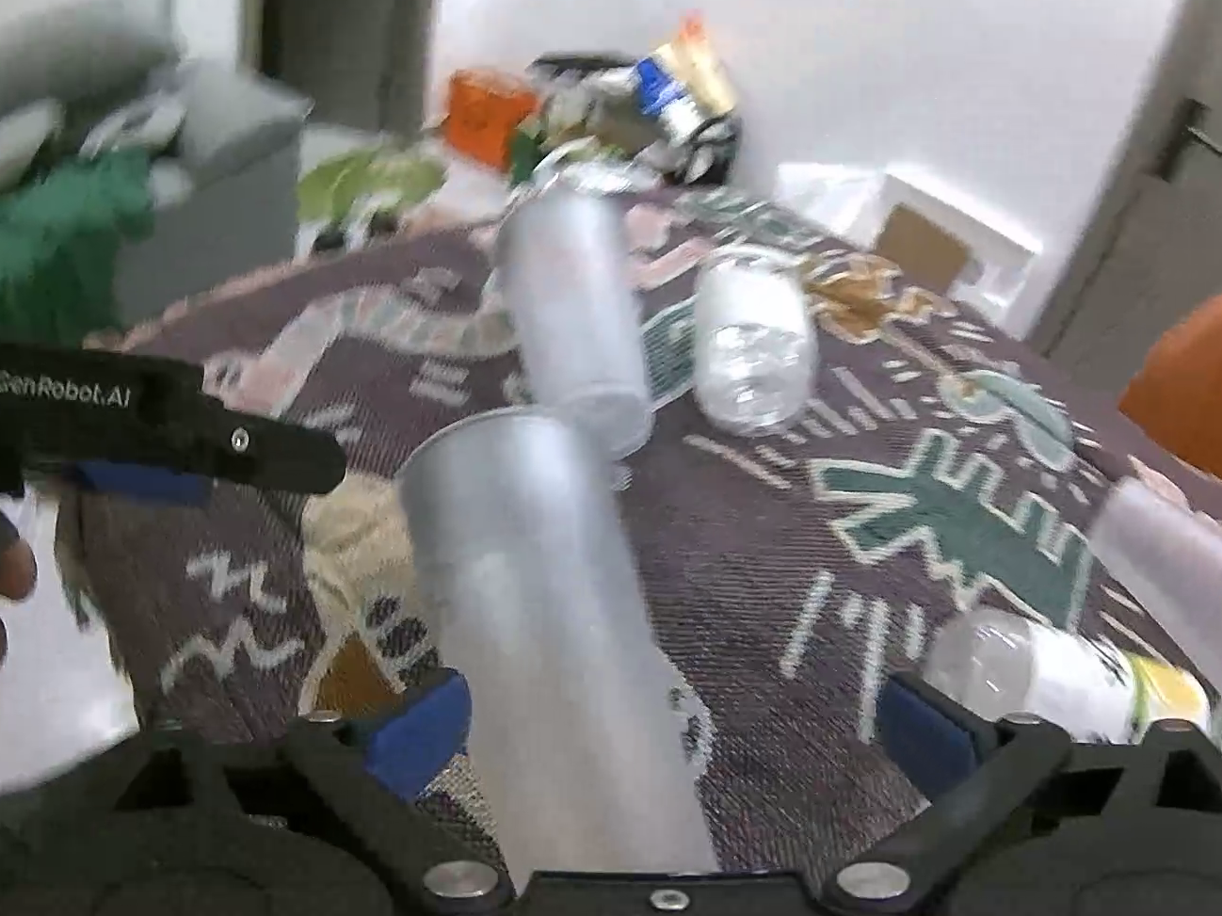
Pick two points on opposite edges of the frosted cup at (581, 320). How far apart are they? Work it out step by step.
Real span ≈ 6.4 cm
Endpoints: (517, 333), (637, 310)
Span in pixels = sqrt((637 - 517)^2 + (333 - 310)^2) = 122 px
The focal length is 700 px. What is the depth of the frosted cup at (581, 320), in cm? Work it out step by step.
Distance = focal length * real span / span in pixels = 700 * 6.4 / 122 = 36.7 cm
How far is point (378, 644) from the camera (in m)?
0.25
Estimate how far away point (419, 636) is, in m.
0.26
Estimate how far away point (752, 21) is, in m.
1.64
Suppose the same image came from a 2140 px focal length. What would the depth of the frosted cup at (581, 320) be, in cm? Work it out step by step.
Distance = focal length * real span / span in pixels = 2140 * 6.4 / 122 = 112.3 cm
